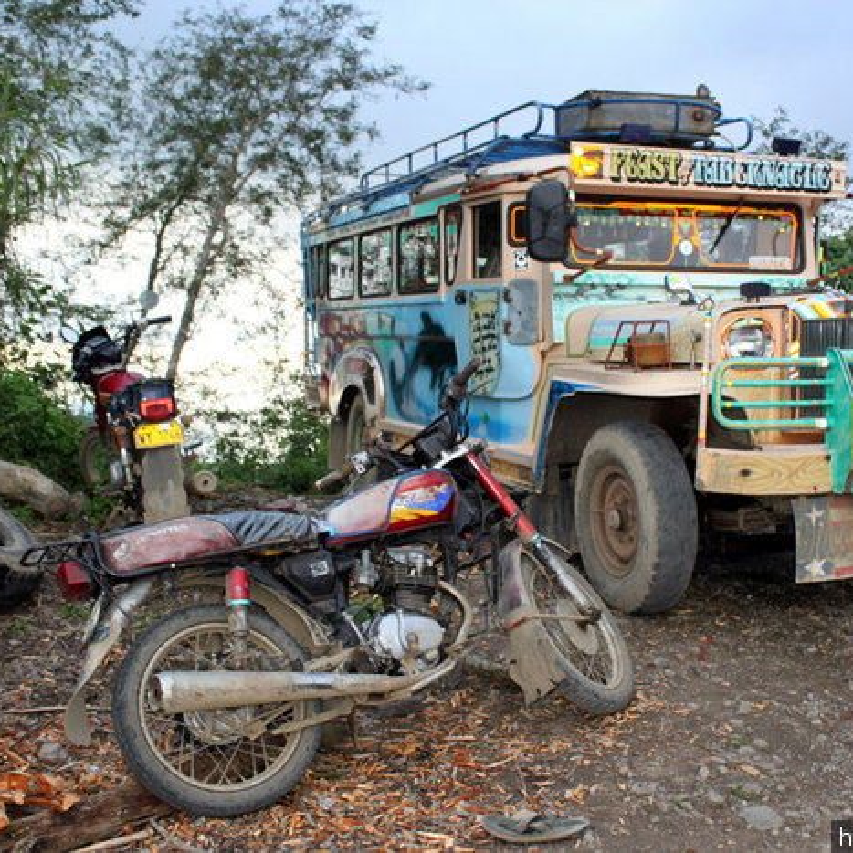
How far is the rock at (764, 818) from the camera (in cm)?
344.5
